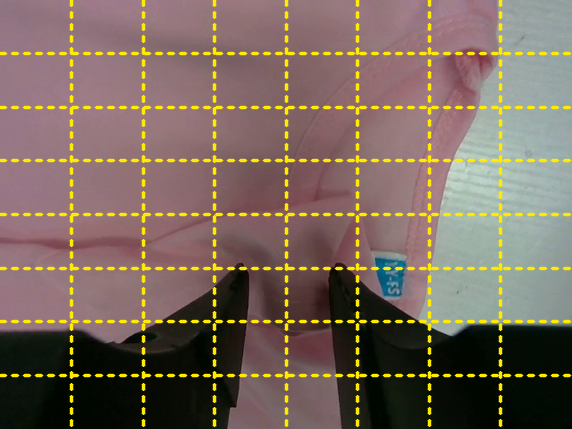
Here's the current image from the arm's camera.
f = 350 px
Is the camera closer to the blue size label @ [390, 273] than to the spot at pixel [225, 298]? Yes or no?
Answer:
No
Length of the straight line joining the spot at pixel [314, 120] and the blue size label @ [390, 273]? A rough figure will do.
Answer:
3 inches
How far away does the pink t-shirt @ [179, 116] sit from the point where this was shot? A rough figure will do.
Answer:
7 inches
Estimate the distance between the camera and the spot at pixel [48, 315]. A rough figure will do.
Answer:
8 inches
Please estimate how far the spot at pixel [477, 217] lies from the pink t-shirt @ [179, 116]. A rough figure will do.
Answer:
6 inches
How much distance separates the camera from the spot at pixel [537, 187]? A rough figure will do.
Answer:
6 inches
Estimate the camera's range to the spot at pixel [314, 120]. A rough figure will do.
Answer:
6 inches
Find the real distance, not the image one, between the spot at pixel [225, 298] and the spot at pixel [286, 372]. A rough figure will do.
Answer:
3 inches
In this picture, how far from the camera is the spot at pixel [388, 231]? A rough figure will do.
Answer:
6 inches
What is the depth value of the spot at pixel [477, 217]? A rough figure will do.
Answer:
6 inches
